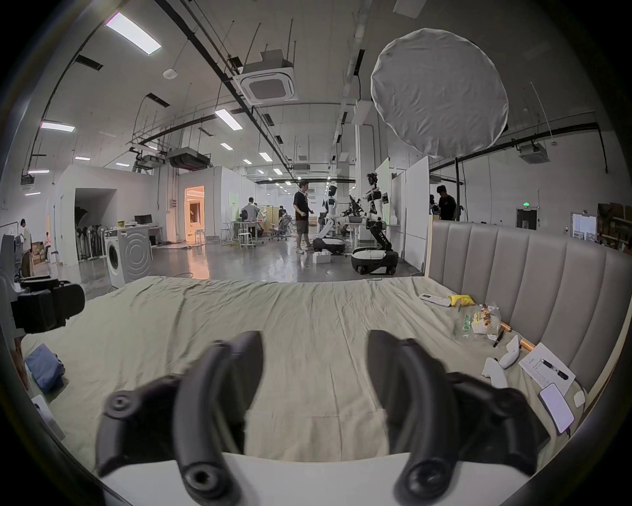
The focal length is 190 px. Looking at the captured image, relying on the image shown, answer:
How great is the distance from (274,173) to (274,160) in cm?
59.7

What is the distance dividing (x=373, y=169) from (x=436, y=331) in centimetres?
602.5

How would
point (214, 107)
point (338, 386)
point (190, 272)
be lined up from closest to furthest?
point (338, 386) → point (190, 272) → point (214, 107)

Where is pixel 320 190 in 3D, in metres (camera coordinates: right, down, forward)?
(0.178, -2.458, 7.077)

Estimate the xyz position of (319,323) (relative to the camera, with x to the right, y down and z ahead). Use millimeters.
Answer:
(11, 236, 603)

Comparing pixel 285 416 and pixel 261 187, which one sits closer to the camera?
pixel 285 416

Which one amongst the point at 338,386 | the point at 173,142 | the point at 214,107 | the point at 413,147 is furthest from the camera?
the point at 173,142

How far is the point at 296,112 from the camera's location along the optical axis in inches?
215.45

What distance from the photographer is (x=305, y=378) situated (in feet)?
1.197

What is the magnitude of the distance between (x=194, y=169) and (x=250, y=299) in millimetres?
7908

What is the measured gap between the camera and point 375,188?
8.448 feet

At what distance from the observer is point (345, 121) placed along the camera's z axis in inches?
222.43

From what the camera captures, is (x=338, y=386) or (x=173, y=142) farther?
(x=173, y=142)

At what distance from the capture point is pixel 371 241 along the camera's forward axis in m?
5.024

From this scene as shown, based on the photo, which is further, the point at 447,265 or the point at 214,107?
the point at 214,107

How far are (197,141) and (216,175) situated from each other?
65.25 inches

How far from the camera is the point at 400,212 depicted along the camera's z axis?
3.476 metres

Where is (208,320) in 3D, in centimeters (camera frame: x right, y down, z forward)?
(-38.6, 24.2, 57.2)

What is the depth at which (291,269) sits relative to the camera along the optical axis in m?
3.187

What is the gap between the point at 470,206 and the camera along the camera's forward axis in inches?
232.48

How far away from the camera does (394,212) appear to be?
3689 mm

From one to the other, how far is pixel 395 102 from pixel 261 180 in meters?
7.209

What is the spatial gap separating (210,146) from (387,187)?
6825mm
